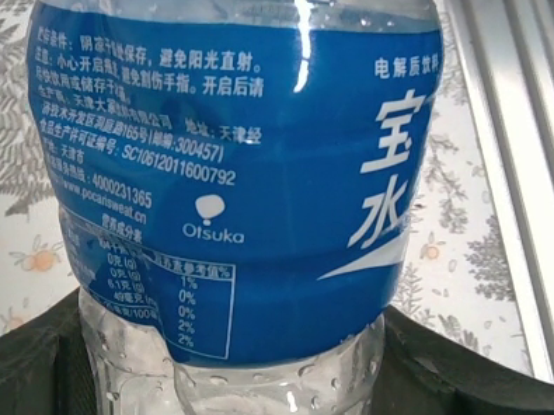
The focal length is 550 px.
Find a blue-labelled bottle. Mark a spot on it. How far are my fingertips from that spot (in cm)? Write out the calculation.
Where the fingertips would meet: at (229, 286), depth ≈ 14.9 cm
Blue-labelled bottle: at (234, 46), depth ≈ 5.8 cm
Forward = object depth − fingertip depth = 5.8 − 14.9 = -9.1 cm
Right of the fingertips ≈ 0.0 cm
Down from the fingertips ≈ -3.7 cm
Total distance = √(forward² + right² + down²) = √((-9.1)² + 0.0² + (-3.7)²) = 9.8 cm
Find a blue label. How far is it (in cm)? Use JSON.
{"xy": [234, 163], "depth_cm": 6.2}
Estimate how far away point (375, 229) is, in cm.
7.3
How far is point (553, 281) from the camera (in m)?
0.34
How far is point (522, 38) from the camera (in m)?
0.38
